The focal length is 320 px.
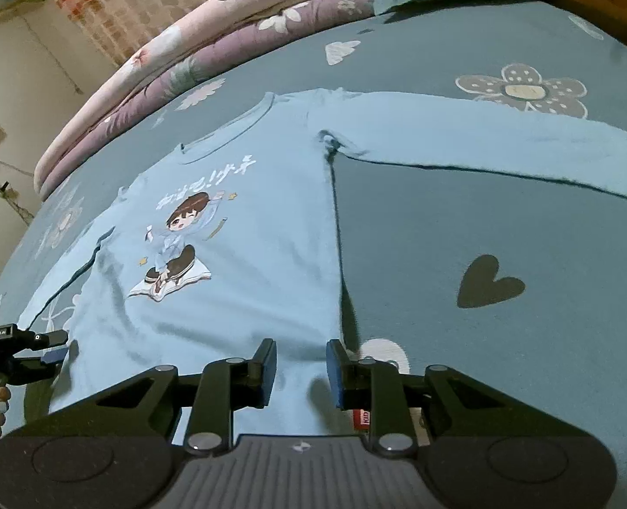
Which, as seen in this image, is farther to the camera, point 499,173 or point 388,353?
point 499,173

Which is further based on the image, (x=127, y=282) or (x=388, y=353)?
(x=127, y=282)

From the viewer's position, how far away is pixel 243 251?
27.2 cm

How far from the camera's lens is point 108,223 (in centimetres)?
46.6

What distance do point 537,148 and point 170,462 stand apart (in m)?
0.295

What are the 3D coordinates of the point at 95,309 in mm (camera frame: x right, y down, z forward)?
(-275, 66, 335)

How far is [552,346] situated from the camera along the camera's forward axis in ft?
0.439

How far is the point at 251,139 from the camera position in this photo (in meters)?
0.403

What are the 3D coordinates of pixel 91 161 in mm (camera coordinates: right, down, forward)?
(-775, -341, 910)

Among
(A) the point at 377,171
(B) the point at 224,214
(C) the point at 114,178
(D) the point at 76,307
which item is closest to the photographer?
(A) the point at 377,171

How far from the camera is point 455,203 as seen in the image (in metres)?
0.215

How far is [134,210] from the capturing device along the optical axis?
1.464 ft

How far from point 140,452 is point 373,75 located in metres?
0.464

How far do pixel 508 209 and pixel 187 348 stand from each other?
26.1 cm

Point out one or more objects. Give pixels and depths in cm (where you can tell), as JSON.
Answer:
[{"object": "small red label", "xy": [363, 418]}, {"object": "teal bedsheet", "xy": [508, 218], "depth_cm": 18.9}, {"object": "light blue long-sleeved shirt", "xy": [247, 235], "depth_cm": 28.2}]

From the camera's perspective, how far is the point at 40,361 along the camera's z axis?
0.953 ft

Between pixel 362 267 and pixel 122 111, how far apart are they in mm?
1060

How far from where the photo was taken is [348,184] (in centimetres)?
27.3
